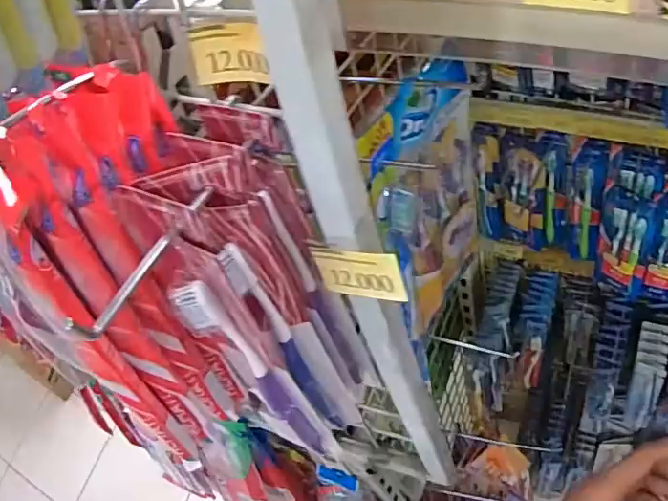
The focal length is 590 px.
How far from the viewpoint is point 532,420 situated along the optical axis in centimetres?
120.4

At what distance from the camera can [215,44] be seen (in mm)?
250

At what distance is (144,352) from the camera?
0.316 meters

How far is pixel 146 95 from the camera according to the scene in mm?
255

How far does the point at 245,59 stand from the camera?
9.72 inches

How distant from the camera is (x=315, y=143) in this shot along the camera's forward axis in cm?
24.5
